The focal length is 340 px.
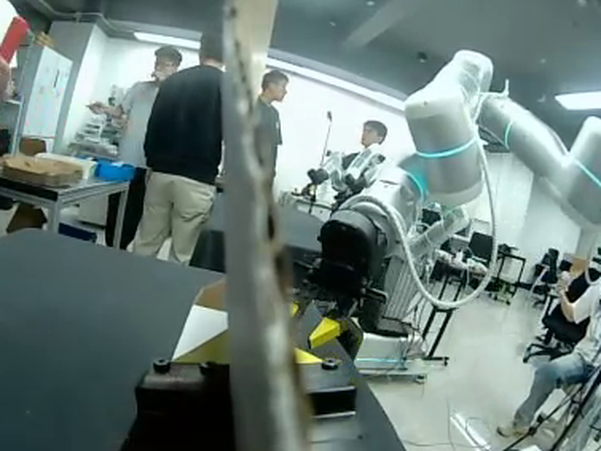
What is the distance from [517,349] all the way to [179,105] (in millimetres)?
3574

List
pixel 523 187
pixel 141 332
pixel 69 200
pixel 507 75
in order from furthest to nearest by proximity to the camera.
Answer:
1. pixel 523 187
2. pixel 507 75
3. pixel 69 200
4. pixel 141 332

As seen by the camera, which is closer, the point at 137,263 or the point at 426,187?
the point at 426,187

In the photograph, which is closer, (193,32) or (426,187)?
(426,187)

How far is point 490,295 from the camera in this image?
14.807 ft

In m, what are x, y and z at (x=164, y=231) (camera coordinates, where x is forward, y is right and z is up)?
(1.625, -0.691, -0.036)

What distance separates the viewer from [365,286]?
42.2 centimetres

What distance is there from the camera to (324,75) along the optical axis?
166.16 inches

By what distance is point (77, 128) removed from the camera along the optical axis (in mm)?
3545

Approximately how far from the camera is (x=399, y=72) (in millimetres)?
4463

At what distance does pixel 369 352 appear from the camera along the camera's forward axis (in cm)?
169.7

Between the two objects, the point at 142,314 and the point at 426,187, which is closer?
the point at 142,314

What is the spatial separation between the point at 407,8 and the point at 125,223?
322.3 cm

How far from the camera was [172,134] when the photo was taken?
1447 millimetres

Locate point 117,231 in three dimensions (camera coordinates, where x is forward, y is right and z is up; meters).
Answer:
(2.036, -1.233, -0.052)

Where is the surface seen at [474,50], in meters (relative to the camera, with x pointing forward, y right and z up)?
(3.561, 2.390, 2.224)

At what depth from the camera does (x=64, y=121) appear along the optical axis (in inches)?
127.85

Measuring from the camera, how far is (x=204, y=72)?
1.45 m

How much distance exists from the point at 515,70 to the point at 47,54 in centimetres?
587.4

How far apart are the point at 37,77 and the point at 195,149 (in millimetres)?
2728

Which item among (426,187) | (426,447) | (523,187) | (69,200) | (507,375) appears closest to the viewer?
(426,187)

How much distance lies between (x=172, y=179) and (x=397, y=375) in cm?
173.7

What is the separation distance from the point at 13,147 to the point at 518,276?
7.07 meters
